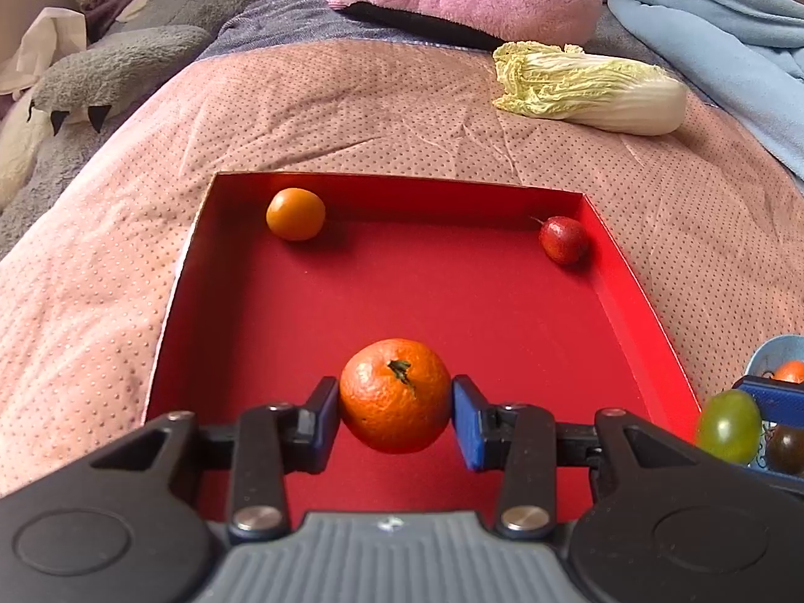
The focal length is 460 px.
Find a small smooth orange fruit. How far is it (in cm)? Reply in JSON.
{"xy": [295, 213], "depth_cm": 24.6}
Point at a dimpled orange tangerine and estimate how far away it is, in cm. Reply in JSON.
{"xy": [395, 395], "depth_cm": 13.3}
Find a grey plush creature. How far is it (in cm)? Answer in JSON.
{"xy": [139, 50], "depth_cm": 62.0}
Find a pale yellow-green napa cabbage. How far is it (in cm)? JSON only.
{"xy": [589, 87], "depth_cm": 38.1}
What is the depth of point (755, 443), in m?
0.116
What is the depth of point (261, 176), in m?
0.255
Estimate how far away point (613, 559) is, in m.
0.048
